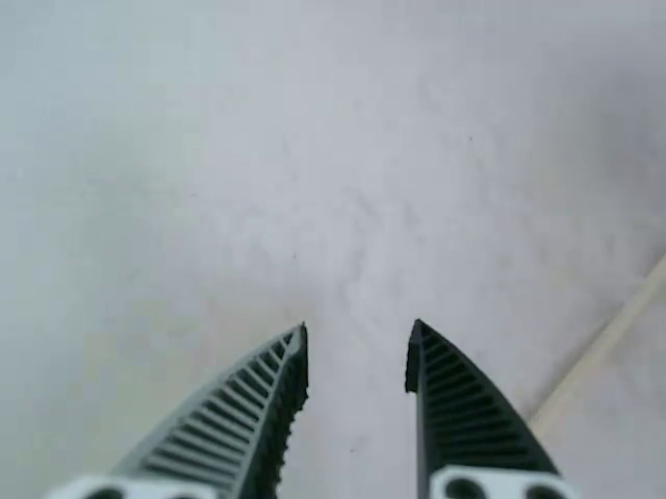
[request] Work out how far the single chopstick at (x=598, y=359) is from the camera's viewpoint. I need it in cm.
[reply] Estimated at 16.5 cm.
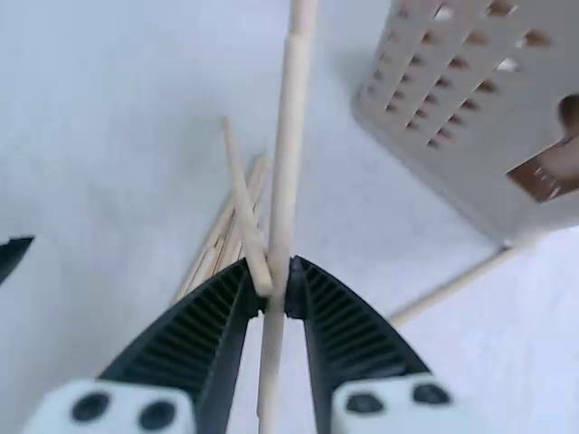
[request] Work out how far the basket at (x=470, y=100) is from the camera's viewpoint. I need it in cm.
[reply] Estimated at 17.6 cm.
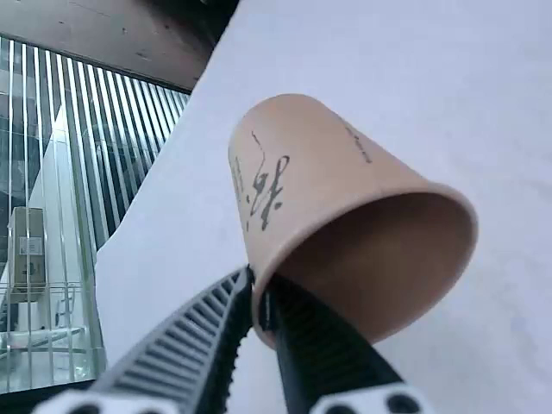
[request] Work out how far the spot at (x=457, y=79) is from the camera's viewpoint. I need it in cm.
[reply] Estimated at 19.2 cm.
